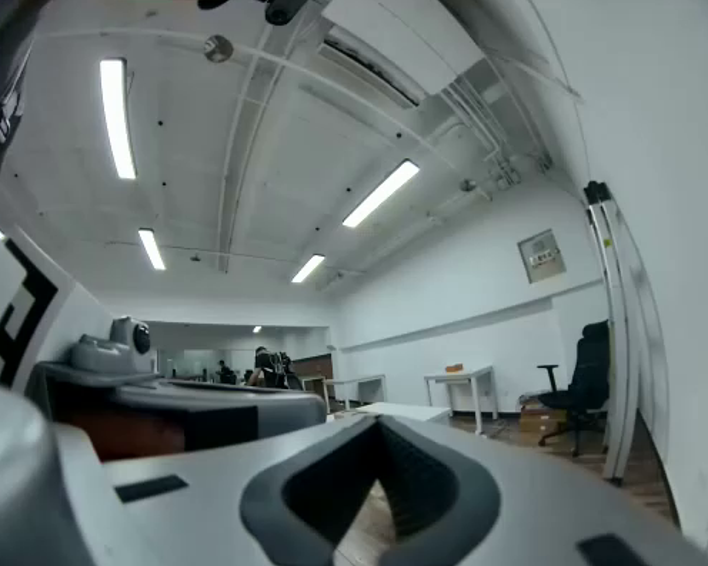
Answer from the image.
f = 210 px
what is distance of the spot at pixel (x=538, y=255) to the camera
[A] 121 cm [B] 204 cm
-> B
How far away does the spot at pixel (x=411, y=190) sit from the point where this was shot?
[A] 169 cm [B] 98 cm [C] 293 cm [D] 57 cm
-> C
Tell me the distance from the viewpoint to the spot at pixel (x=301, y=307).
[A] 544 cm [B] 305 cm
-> A
